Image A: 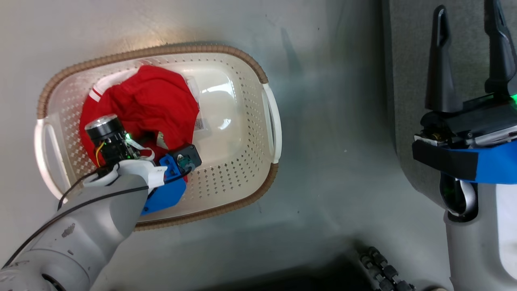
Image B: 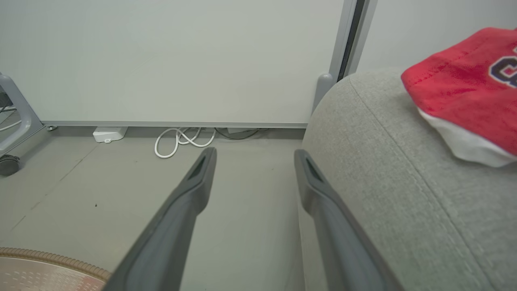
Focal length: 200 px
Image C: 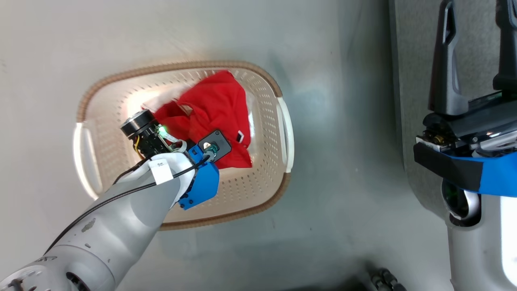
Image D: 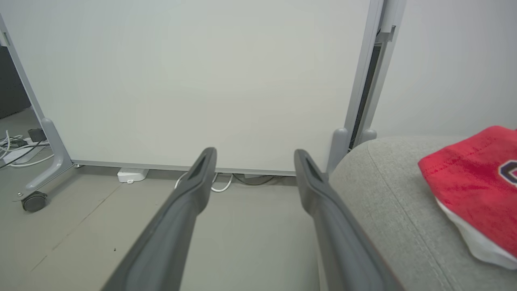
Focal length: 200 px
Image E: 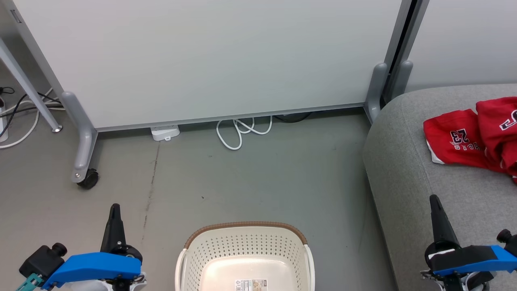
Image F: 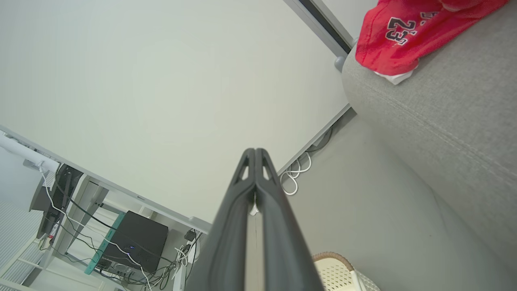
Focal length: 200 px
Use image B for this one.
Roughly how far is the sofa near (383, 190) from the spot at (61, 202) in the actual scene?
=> 27.5 inches
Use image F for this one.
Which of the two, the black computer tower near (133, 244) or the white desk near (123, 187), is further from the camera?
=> the black computer tower
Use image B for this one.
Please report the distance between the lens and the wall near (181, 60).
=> 20.6 inches
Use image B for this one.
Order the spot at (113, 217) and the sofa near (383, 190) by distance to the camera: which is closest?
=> the sofa near (383, 190)
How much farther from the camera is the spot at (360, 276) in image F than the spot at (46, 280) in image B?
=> 3.4 inches
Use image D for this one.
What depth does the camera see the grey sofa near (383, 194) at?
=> 8.4 inches
